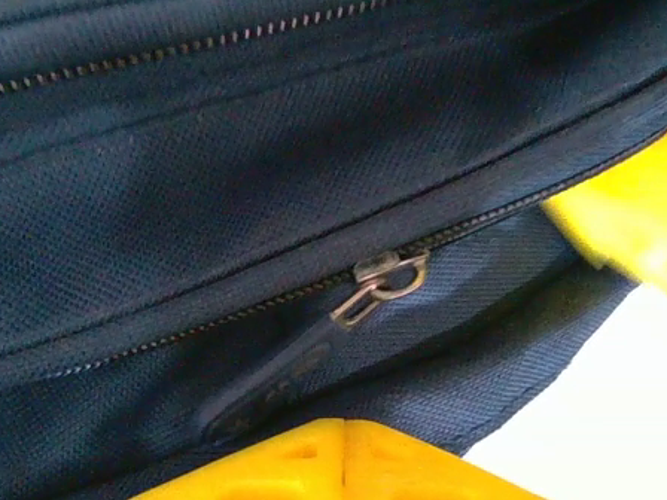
[request] Estimate depth: point [441, 191].
[reply] Roughly 3.4 in
[request] Is the camera closer to point [78, 223] than to point [285, 316]? Reply YES or NO.
[reply] YES
[request] What is the direct line distance between point [265, 75] and point [285, 316]?
[reply] Roughly 1.6 in
